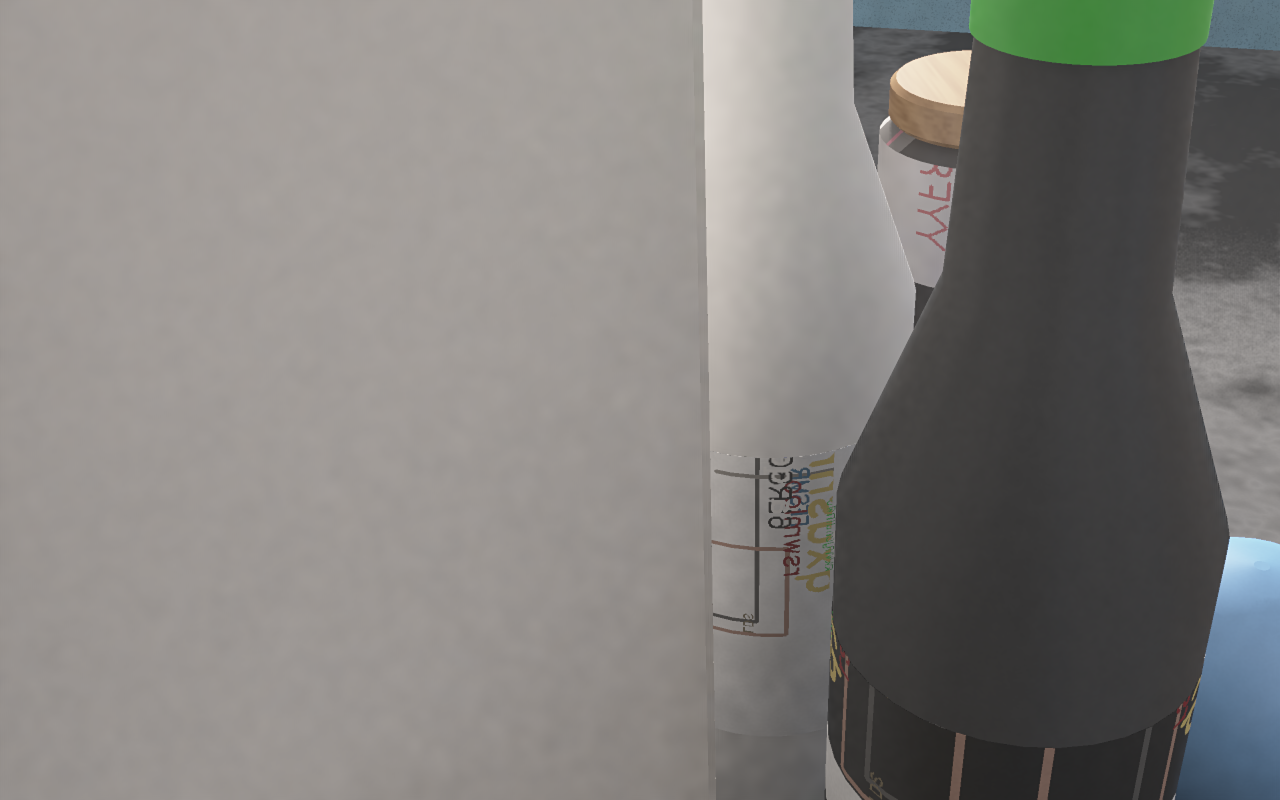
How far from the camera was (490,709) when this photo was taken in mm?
218

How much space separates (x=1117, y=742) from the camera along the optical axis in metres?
0.212

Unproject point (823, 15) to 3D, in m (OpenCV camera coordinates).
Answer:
(0.033, -0.068, 0.253)

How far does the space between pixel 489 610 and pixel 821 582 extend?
108mm

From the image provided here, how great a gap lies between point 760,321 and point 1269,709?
145 mm

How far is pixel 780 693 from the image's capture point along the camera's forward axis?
12.30 inches

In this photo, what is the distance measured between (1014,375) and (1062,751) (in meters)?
0.059

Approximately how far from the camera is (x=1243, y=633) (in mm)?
311

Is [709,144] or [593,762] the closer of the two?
[593,762]

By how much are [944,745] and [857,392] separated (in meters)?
0.082

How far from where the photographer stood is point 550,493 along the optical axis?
20.6 cm

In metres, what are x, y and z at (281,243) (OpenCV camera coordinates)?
(-0.042, -0.018, 0.165)

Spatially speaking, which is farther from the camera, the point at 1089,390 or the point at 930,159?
the point at 930,159

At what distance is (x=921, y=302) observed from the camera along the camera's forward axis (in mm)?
508

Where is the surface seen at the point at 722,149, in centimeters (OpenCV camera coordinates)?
(1.5, -4.7, 26.4)

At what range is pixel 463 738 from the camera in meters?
0.217

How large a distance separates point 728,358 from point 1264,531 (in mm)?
251

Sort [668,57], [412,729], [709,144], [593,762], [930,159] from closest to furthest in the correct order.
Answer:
[668,57], [412,729], [593,762], [709,144], [930,159]

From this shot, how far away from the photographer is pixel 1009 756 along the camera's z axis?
0.213m

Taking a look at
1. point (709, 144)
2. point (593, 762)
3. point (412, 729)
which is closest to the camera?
point (412, 729)

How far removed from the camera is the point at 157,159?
15.3 cm

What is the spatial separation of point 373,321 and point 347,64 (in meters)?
0.032
